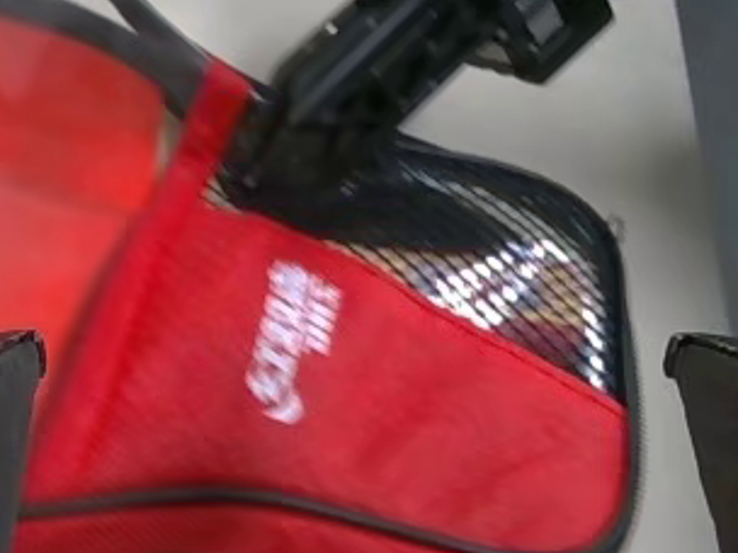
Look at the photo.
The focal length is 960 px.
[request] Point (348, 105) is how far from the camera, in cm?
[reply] 22.3
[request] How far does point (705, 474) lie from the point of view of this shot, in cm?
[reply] 10.0
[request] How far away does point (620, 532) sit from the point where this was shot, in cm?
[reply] 21.4
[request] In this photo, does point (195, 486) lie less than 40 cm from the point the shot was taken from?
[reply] Yes
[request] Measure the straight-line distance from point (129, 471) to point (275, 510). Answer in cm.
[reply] 2.9
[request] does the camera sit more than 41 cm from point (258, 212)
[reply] No
